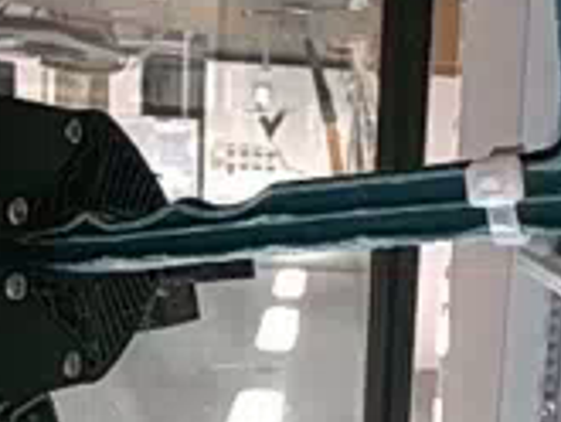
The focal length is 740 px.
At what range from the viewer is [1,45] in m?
0.779

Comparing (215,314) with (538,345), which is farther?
(215,314)

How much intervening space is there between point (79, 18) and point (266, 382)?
0.393 meters

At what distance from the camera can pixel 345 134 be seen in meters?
0.679

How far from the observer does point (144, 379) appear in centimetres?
74.8

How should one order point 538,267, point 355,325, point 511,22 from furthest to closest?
point 355,325 > point 511,22 > point 538,267

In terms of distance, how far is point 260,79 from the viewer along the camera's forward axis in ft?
2.306

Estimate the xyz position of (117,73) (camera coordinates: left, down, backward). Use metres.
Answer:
(0.152, -0.131, -0.748)

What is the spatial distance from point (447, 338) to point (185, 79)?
34.6 centimetres

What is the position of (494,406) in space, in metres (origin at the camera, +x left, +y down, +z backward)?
(-0.182, 0.167, -0.600)

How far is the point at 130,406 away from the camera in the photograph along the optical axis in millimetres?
756

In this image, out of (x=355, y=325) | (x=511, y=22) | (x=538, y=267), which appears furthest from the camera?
(x=355, y=325)

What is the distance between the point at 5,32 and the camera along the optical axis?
2.548 ft

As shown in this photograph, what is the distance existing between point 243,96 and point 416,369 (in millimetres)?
299

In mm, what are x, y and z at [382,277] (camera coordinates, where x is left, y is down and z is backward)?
(-86, 55, -607)

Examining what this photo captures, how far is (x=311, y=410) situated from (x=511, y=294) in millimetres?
227

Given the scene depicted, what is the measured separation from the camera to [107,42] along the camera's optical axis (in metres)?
0.748

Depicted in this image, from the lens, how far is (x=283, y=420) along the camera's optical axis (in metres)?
0.704

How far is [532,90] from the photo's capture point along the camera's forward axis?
0.572 metres

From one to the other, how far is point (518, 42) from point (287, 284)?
295mm

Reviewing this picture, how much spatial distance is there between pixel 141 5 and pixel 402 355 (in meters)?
0.411

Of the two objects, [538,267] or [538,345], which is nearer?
[538,267]

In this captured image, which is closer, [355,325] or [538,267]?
[538,267]
